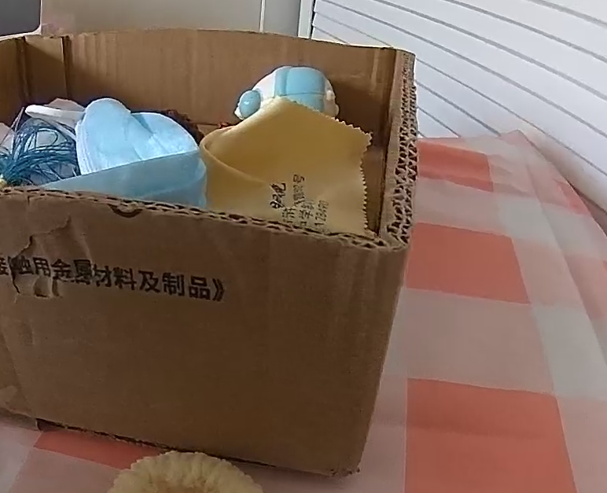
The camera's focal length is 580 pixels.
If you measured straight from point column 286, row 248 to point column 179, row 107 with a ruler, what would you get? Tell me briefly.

About 268 mm apart.

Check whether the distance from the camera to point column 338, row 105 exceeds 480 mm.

No

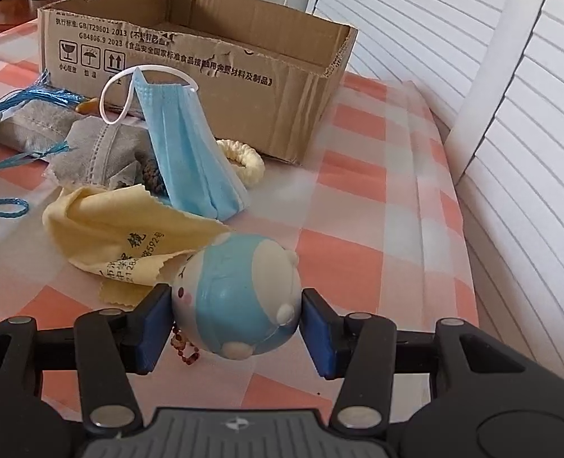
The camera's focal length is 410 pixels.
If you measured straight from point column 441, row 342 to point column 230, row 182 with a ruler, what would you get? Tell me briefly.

About 181 mm apart.

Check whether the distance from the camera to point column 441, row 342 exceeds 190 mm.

No

